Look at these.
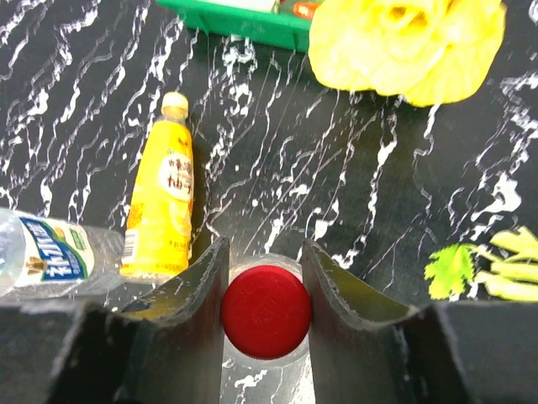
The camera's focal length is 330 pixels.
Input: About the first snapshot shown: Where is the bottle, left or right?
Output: Left.
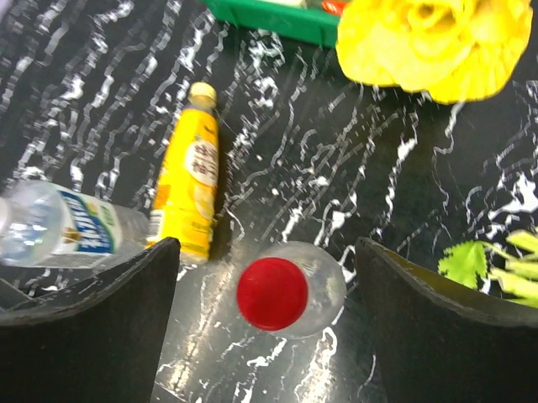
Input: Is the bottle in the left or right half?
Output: Left.
